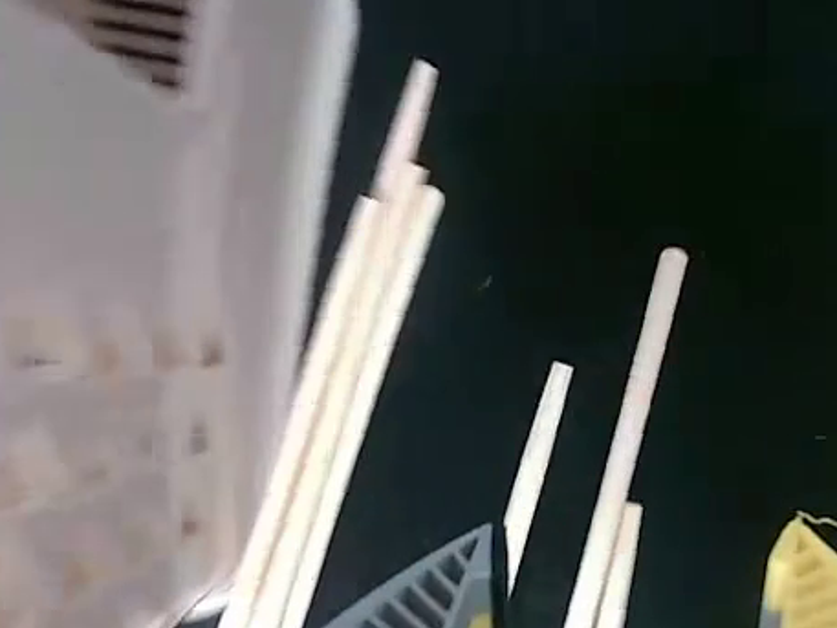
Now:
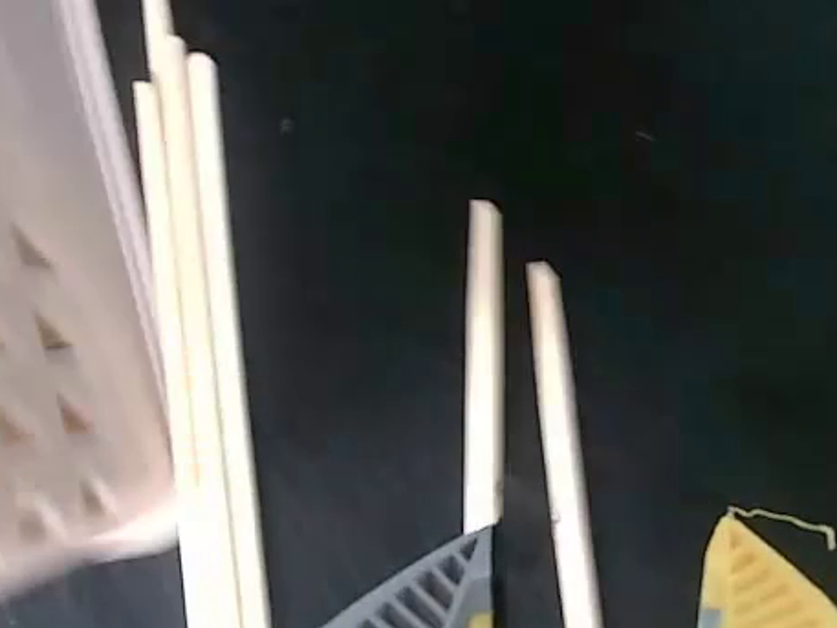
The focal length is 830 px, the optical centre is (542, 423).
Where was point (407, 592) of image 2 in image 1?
on the gripper
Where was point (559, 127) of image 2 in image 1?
[745, 380]
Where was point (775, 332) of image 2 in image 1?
out of view
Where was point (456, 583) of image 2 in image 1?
on the gripper
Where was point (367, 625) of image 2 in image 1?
on the gripper
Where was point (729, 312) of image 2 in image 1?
out of view
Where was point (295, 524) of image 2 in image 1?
out of view
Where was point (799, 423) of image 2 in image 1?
out of view
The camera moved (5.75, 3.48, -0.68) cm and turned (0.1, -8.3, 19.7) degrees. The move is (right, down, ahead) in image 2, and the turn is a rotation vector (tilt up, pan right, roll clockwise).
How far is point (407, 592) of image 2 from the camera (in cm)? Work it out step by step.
Match in image 1: it moves with the camera, so can't triangulate
Estimated depth ≈ 11.4 cm
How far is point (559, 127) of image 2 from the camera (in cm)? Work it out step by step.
Match in image 1: (745, 380)
Lens distortion: small
Without the rotation = (745, 380) rotated by (-0.1, 8.3, -19.7) degrees = (848, 289)
Disparity in x = 848 - 559 = 289 px
Pixels from centre = 848 - 542 = 306 px
Depth = (focal length × move right - pixels from centre × move ahead) / disparity = (830 × 5.75 - 306 × (-0.68)) / 289 = (4772.5 - (-208.08)) / 289 = 4980.58 / 289 = 17.2 cm
